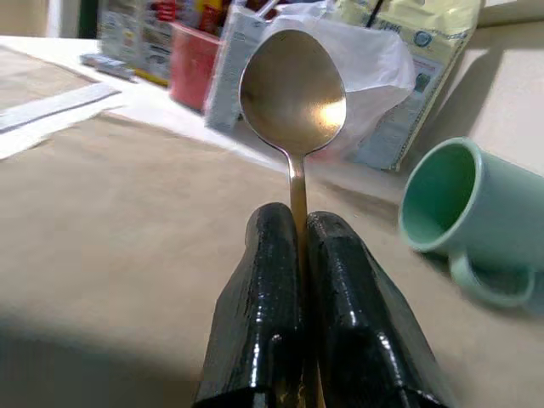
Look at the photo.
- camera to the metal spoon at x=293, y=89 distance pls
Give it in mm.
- Roughly 131 mm from the viewpoint.
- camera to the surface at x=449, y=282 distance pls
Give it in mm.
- Roughly 207 mm from the viewpoint.
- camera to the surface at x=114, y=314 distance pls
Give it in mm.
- Roughly 112 mm from the viewpoint.
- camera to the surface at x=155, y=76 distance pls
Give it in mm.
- Roughly 474 mm from the viewpoint.
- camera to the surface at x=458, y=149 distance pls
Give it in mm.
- Roughly 247 mm from the viewpoint.
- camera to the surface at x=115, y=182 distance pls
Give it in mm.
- Roughly 190 mm from the viewpoint.
